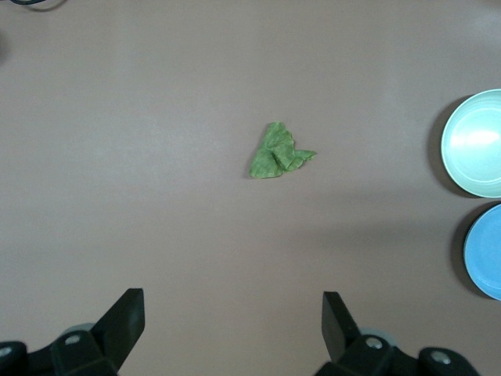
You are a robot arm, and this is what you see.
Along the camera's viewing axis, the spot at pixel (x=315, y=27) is 58 cm out.
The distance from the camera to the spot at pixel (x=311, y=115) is 59 cm.
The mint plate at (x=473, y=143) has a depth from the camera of 57 cm.
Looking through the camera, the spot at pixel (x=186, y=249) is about 61 cm away.
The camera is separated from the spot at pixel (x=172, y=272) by 61 cm.
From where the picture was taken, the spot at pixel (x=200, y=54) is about 59 cm away.
